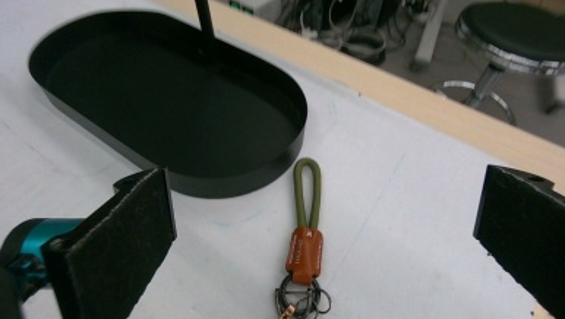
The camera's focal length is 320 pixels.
(1) Is there a keychain in this image? True or false?
Solution: true
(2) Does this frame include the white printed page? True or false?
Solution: false
